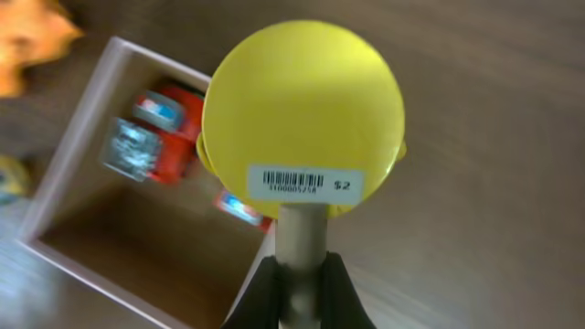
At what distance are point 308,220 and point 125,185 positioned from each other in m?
0.312

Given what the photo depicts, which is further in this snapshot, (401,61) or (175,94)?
(401,61)

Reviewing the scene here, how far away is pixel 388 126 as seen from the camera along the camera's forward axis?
0.073m

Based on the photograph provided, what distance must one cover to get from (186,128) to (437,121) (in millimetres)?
255

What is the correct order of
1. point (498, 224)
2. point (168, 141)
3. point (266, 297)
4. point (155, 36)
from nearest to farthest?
point (266, 297), point (168, 141), point (498, 224), point (155, 36)

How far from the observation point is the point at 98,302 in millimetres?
332

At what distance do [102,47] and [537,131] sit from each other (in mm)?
500

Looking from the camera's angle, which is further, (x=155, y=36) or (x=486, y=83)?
(x=155, y=36)

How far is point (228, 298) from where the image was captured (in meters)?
0.311

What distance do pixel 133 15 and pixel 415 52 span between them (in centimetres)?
33.6

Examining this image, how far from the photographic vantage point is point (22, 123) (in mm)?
363

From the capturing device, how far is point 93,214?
0.297m

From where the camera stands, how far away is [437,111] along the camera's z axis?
31.4 cm

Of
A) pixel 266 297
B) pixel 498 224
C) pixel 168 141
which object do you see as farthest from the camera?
pixel 498 224

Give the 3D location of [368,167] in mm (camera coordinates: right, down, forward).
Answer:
(20, 1, 75)

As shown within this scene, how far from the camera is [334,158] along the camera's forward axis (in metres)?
0.075

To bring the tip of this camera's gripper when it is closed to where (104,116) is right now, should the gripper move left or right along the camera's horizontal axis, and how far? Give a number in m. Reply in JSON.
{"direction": "left", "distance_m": 0.159}

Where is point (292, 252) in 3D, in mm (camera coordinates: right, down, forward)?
(1, 24, 80)

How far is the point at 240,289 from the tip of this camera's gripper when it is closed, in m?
0.248

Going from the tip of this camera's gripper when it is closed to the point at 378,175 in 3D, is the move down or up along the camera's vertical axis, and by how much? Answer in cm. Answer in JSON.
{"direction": "up", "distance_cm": 3.2}

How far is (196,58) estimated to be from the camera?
1.138 ft

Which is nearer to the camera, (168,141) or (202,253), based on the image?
(168,141)

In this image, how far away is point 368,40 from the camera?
328mm

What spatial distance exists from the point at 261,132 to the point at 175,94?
24.4 centimetres

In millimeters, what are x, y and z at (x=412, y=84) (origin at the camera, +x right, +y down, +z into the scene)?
(132, -85, 319)

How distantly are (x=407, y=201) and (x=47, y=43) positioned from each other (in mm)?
420

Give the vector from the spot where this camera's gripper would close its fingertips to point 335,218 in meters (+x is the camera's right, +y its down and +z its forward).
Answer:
(0.049, 0.024, 0.220)
